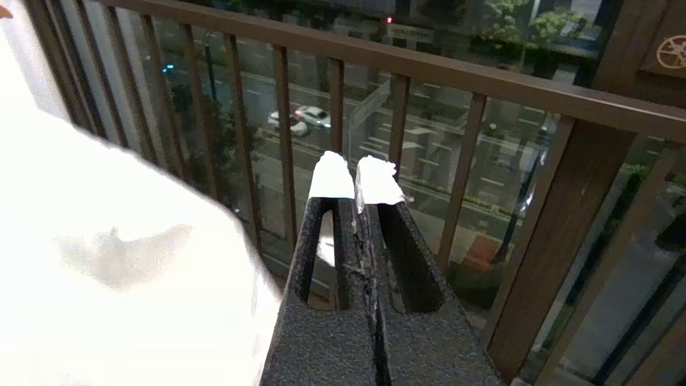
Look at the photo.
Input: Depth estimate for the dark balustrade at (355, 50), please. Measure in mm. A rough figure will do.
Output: Approximately 697 mm
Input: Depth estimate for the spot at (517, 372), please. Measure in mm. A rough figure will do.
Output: Approximately 1010 mm
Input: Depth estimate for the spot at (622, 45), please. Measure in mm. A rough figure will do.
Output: Approximately 542 mm
